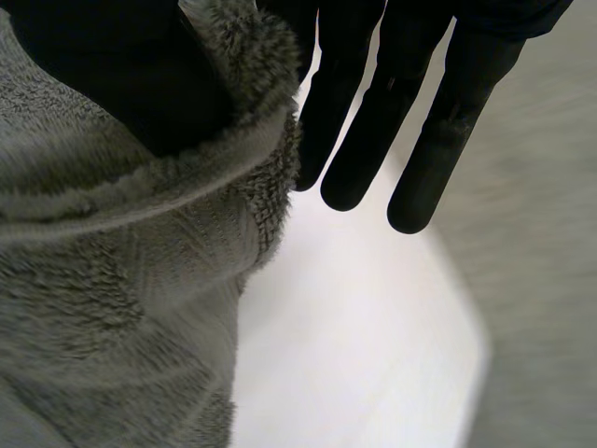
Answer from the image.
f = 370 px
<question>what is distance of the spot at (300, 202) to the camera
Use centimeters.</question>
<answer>About 42.6 cm from the camera.</answer>
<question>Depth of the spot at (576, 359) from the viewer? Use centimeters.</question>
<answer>About 58.2 cm from the camera.</answer>
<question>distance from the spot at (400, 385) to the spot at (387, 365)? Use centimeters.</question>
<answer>2.9 cm or so.</answer>
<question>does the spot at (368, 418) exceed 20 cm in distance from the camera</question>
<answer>Yep.</answer>
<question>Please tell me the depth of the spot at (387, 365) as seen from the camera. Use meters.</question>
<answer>The depth is 0.408 m.</answer>
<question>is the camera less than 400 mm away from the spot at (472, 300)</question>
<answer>Nope.</answer>
